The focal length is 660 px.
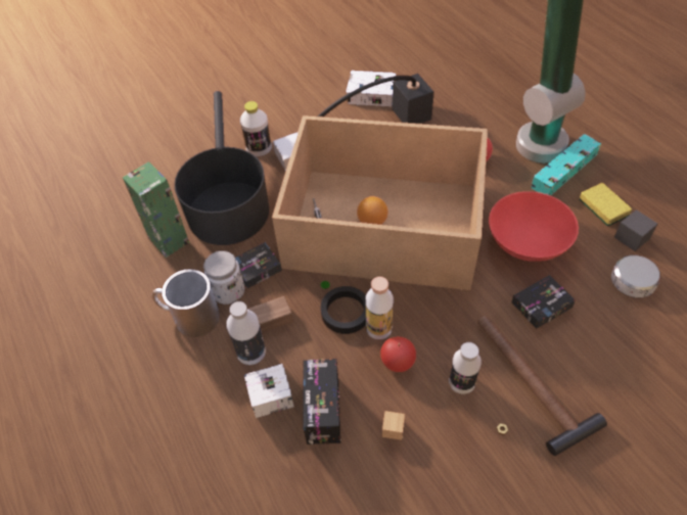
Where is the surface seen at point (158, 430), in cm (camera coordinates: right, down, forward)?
(-34.4, 32.3, 121.1)

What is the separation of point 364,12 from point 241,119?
65.4cm

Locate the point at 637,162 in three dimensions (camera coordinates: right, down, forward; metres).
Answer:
(0.679, -0.219, 1.574)

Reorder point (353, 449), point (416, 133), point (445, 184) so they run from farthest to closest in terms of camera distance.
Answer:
point (445, 184) > point (416, 133) > point (353, 449)

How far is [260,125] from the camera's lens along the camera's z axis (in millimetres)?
1568

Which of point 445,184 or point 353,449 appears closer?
point 353,449

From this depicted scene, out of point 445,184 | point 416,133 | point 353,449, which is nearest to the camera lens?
point 353,449

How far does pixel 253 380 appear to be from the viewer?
1.212m

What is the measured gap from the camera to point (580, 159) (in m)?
1.533

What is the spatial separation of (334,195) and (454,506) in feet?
2.411

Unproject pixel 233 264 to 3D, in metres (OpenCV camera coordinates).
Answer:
(-0.221, 0.013, 1.313)

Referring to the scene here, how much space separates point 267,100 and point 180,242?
0.521 meters

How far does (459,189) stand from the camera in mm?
1541

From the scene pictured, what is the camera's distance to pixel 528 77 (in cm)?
177.6

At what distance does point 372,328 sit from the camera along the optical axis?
128.8 centimetres

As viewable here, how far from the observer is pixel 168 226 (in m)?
1.400

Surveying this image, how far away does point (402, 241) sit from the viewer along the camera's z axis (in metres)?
1.285

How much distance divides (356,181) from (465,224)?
278 millimetres

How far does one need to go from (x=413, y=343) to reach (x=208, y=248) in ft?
1.661

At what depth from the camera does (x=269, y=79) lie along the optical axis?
1.821 m

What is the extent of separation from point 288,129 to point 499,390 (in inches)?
33.47
